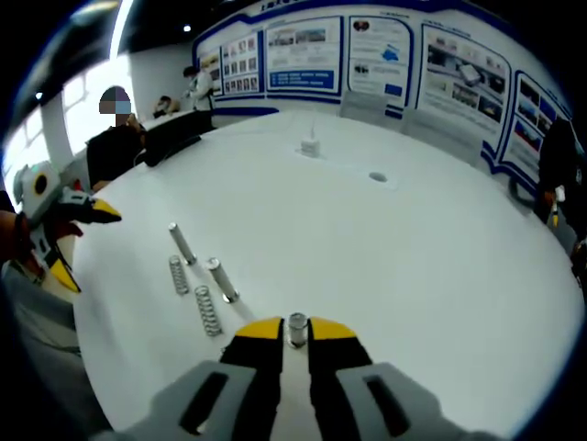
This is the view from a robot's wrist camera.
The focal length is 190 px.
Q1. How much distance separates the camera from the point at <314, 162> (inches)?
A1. Maybe 16.3 inches.

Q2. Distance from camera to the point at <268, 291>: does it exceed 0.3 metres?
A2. no

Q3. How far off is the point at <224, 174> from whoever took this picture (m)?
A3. The camera is 0.377 metres from the point at <224, 174>.

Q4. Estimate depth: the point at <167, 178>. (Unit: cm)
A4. About 38.1 centimetres.

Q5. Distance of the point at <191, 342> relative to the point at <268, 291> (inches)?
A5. Approximately 3.8 inches.

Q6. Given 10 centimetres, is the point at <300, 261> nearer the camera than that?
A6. no

